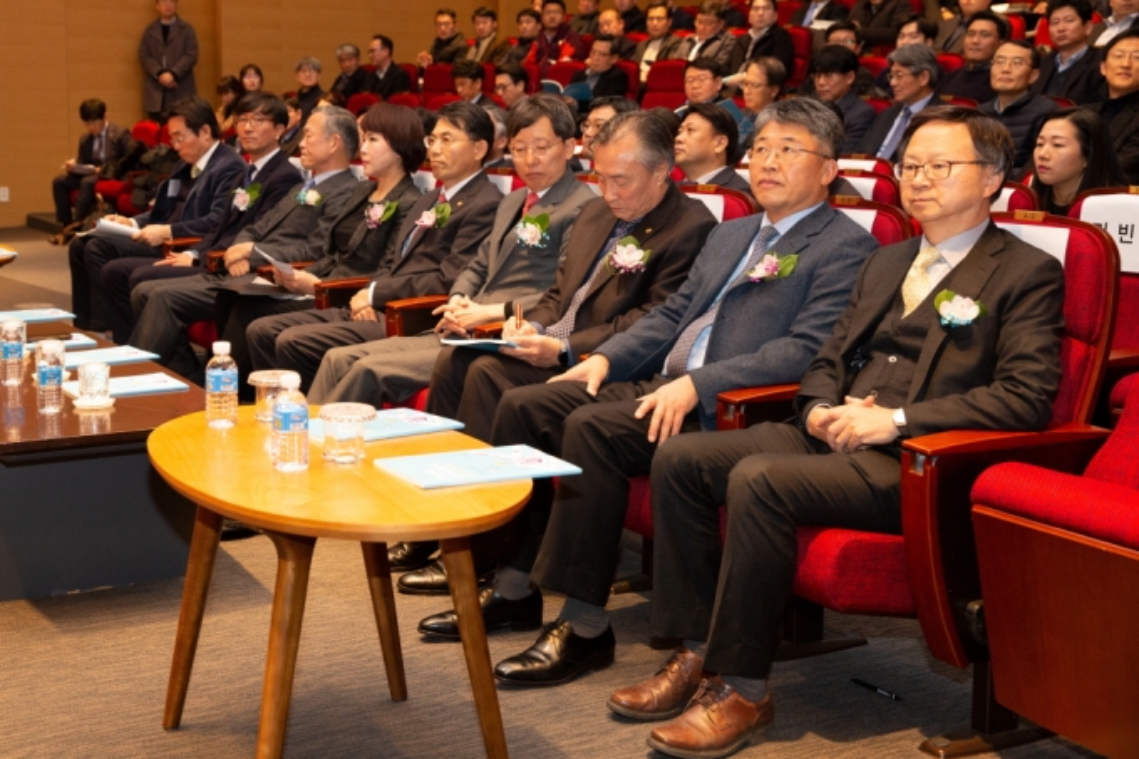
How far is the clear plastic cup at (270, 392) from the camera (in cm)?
259.7
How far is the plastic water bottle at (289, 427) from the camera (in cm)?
218.8
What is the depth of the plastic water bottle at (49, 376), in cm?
304.3
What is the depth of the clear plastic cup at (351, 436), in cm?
224.8
